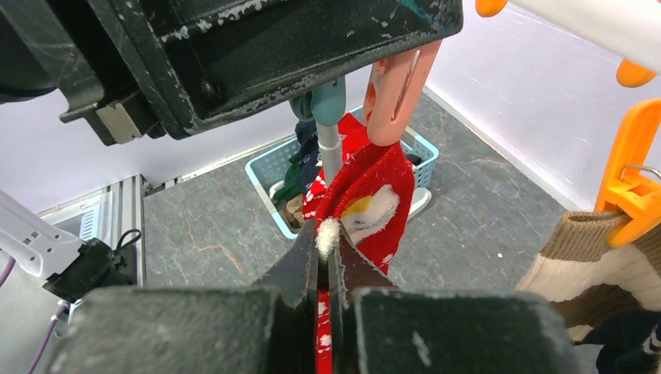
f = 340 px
The range from the camera to the spot at pixel 473,224 is 56.4 cm.
Of the spot at pixel 217,159 and the spot at pixel 237,98, the camera is closer to the spot at pixel 237,98.
The spot at pixel 65,65 sits 7.5 cm from the camera.
In this photo, of the spot at pixel 376,253 and the spot at pixel 106,21, the one closer to the camera is the spot at pixel 106,21.
From the viewpoint of this photo, the spot at pixel 44,16 is 6.9 cm away.
Going straight from the spot at pixel 217,159 to the spot at pixel 473,224 covers 61.7 cm.
The straight-line distance between the spot at pixel 237,98 and the spot at pixel 106,21 is 3.3 cm.
